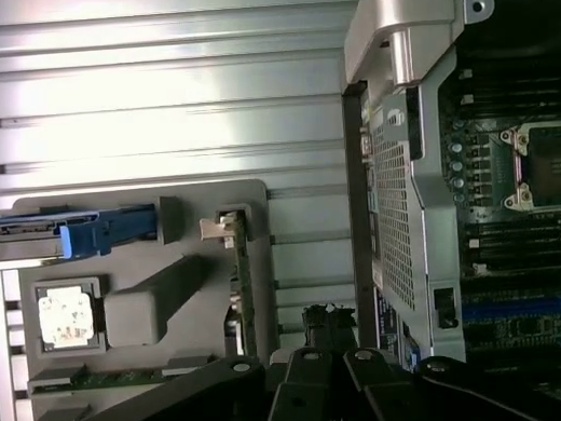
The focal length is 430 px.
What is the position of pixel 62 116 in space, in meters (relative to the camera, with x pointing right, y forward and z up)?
(-0.188, 0.373, 0.082)

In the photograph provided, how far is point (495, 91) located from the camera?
0.335 meters

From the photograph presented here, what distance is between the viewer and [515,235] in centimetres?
34.1

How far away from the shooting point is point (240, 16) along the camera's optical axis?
360 mm

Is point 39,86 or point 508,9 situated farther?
point 39,86

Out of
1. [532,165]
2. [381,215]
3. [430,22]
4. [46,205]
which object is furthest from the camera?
[46,205]

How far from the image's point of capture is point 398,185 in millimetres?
241

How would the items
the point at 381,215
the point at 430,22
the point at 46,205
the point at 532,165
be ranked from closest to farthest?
the point at 430,22, the point at 381,215, the point at 532,165, the point at 46,205

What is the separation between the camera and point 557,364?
1.138ft

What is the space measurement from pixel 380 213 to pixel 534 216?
144 mm

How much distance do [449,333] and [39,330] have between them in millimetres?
335

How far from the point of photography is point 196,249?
1.214 ft

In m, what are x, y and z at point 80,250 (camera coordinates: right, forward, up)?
(-0.099, 0.217, -0.020)

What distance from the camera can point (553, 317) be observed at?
1.136 ft

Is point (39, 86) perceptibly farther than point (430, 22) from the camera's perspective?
Yes

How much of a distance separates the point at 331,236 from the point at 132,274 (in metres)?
0.174

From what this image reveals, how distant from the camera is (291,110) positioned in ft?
1.190

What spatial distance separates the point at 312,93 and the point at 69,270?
0.257 metres

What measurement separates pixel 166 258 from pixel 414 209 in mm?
234

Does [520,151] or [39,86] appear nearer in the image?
[520,151]

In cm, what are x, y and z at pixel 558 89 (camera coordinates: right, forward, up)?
(23.0, 33.3, 10.1)

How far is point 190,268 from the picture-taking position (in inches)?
13.58

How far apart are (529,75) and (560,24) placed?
84mm
